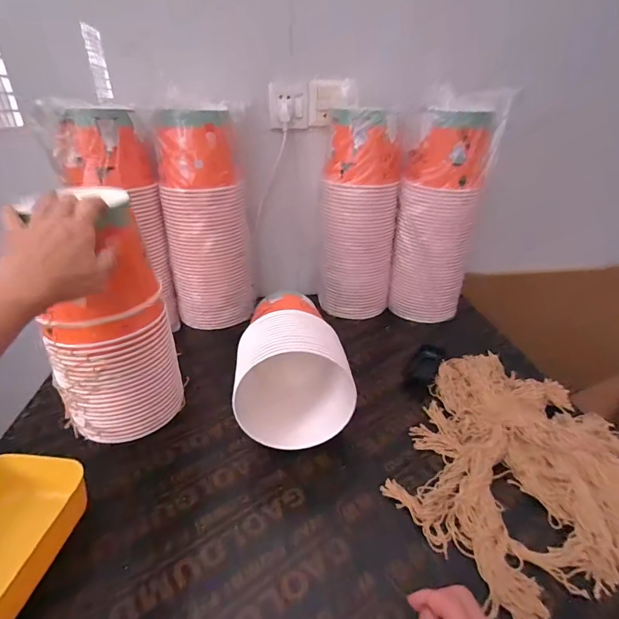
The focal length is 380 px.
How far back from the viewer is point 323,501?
1.627ft

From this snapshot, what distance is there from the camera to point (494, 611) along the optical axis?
1.261 feet

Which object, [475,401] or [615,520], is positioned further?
[475,401]

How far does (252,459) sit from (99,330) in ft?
0.896

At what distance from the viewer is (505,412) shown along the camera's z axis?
1.817ft

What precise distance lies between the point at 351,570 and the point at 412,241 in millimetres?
607

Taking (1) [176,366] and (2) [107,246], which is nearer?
(2) [107,246]

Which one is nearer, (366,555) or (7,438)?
(366,555)

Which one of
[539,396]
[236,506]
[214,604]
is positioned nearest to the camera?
[214,604]

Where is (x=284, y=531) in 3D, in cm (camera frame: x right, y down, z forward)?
(-3.0, 26.6, 45.6)

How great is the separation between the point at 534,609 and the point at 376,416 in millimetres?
320

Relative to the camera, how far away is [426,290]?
84.9 centimetres

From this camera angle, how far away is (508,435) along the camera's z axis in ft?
1.764

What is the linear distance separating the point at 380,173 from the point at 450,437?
508mm

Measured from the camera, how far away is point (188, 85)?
2.584ft

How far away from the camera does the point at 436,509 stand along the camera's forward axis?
469 millimetres

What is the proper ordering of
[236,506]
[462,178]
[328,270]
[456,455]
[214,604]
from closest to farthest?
[214,604]
[236,506]
[456,455]
[462,178]
[328,270]

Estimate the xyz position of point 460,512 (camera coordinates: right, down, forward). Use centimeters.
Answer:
(18.6, 24.9, 46.6)

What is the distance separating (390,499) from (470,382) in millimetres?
242

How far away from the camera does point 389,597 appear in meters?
0.396

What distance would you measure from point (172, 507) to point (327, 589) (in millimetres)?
215

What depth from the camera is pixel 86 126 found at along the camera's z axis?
659mm

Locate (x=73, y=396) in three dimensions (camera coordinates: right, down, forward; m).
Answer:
(-0.330, 0.121, 0.532)
